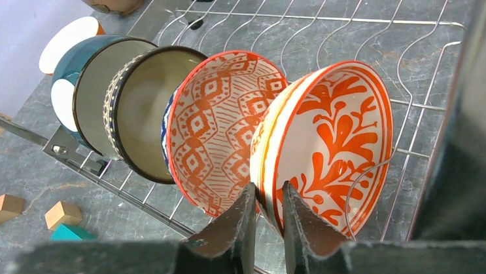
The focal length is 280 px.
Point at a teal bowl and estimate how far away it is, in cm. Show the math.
Position in the image: (88, 65)
Opposite edges: (78, 141), (113, 35)
Size in the image = sqrt((113 - 78)^2 + (141 - 35)^2) = 112 px
Real size: about 9.2 cm
Depth = focal length * real size / size in the image = 280 * 9.2 / 112 = 23.0 cm
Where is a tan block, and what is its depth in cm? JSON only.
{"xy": [65, 214], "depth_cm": 32.8}
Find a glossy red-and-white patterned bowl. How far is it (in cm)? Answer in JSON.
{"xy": [324, 134], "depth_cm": 19.4}
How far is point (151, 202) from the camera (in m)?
0.322
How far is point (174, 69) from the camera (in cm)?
24.0
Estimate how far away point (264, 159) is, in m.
0.134
